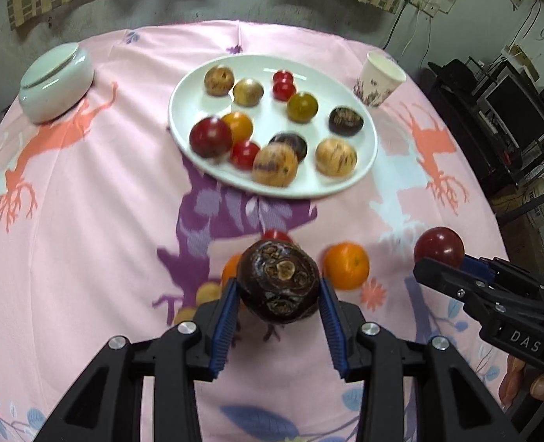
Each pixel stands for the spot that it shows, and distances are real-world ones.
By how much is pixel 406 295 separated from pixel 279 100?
296 mm

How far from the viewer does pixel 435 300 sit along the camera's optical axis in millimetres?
234

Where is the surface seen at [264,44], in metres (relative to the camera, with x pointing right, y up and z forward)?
(-0.016, 0.329, 0.362)

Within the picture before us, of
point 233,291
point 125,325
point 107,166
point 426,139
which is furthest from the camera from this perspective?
point 426,139

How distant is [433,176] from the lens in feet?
1.007

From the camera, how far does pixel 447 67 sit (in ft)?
2.603

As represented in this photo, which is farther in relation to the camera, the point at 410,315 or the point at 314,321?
the point at 410,315

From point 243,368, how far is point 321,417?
0.090m

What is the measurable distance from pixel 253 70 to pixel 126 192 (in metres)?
0.248

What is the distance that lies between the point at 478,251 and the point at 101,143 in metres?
0.547

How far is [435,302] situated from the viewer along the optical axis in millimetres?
233

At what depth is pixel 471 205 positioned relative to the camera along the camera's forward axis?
301 mm

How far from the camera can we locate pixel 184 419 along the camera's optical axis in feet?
0.133

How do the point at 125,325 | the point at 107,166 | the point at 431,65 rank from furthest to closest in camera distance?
the point at 431,65, the point at 107,166, the point at 125,325

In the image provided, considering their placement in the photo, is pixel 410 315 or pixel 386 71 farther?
pixel 386 71

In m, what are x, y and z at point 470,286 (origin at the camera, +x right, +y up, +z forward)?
(0.117, -0.039, 0.102)

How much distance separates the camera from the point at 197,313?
0.090m

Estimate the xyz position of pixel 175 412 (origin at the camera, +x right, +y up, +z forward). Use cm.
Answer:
(-2.4, -4.8, 4.2)

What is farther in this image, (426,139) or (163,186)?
(426,139)

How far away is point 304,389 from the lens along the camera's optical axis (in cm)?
17.3

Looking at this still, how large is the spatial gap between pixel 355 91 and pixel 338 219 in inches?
9.44

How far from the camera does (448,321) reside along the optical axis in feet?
0.737

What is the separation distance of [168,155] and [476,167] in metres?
1.239
